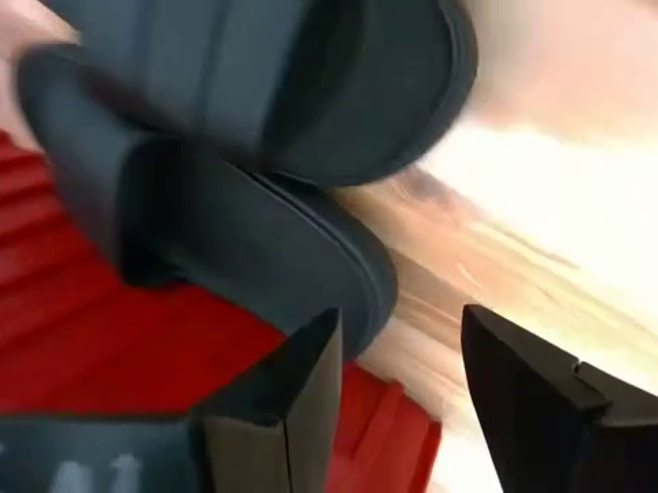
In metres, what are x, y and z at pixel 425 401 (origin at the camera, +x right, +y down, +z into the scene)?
(0.057, 0.092, 0.256)

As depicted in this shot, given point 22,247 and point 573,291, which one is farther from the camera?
point 22,247

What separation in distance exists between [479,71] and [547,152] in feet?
0.139

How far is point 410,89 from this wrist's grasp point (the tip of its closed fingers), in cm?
9.6

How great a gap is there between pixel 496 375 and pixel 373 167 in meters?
0.116

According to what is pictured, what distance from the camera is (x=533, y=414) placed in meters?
0.067

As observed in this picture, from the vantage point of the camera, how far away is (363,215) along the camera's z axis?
226 mm

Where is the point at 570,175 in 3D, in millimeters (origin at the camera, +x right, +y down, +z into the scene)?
(97, -28, 170)

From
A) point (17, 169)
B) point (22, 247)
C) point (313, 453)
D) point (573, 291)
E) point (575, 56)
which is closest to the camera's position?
point (313, 453)

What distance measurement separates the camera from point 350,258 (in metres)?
0.200

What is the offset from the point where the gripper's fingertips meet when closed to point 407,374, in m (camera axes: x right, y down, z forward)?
(0.027, 0.054, 0.146)

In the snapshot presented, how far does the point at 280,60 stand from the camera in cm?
15.7

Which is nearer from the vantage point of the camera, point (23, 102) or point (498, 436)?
point (498, 436)

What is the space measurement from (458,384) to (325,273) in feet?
0.328

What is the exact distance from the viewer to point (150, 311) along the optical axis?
24.0cm

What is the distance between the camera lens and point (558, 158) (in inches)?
6.70

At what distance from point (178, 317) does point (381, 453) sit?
12.7 cm

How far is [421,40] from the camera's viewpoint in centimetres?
15.4

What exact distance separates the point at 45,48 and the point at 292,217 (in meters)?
0.171

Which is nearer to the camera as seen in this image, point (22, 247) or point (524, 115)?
point (524, 115)

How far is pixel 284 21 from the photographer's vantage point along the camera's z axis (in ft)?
0.494

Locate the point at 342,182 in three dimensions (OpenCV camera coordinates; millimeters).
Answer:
(6, -28, 193)

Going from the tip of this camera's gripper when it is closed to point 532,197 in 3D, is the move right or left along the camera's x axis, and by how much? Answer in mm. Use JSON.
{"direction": "right", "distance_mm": 67}

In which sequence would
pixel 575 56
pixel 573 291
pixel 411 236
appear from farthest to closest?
1. pixel 411 236
2. pixel 573 291
3. pixel 575 56

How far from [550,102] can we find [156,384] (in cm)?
20.4

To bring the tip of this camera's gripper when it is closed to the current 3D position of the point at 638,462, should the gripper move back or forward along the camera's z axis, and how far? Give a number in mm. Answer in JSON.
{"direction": "back", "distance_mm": 64}

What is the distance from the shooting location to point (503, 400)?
77mm
